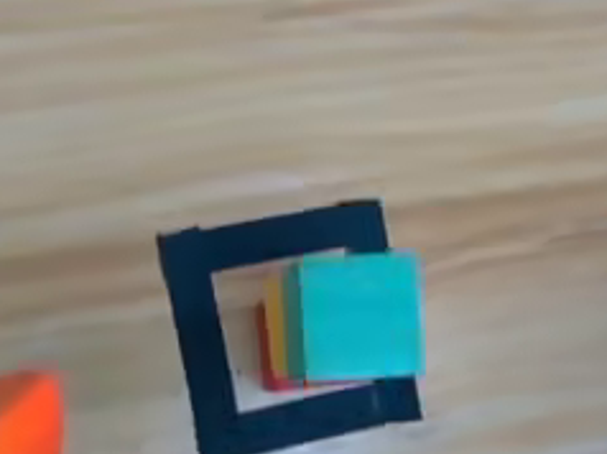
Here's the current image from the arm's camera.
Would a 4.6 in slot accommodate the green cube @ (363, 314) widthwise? yes
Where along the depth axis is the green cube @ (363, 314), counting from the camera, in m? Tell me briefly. The camera is separated from the green cube @ (363, 314) by 0.36 m.
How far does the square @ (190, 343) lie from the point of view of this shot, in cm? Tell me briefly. The square @ (190, 343) is at a depth of 44 cm.
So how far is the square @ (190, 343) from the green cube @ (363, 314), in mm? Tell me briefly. Taking depth into account, the square @ (190, 343) and the green cube @ (363, 314) are 109 mm apart.
